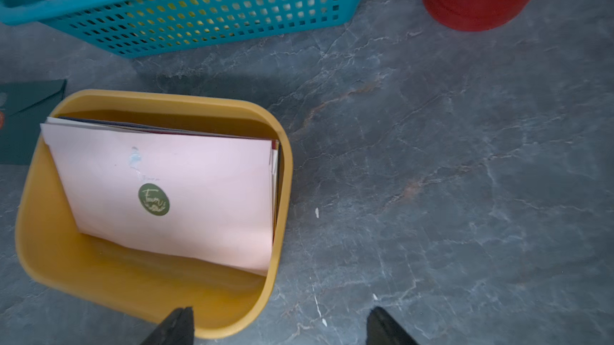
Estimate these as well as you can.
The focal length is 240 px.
left or right from the fingertips to the red cup at (473, 0):
right
left or right from the fingertips to the cream envelope at (162, 193):
left
the cream envelope at (162, 193) camera range (centimetres):
21
TCP to the red cup at (473, 0) along tool axis (centimetres):
18
Hand cam up/down from the gripper's centerline for the red cup at (473, 0):
up
